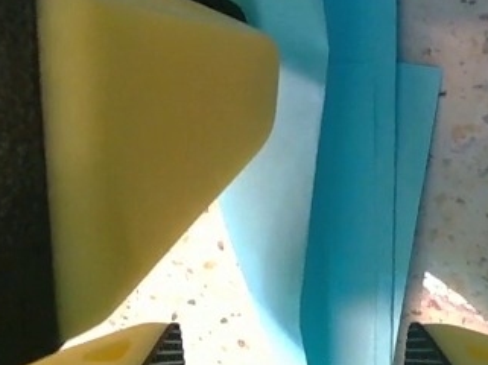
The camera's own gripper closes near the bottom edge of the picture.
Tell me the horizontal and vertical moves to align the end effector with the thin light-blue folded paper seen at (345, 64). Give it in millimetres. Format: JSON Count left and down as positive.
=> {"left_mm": -9, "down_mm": -35}
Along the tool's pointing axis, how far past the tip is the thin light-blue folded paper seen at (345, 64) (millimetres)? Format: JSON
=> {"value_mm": 34}
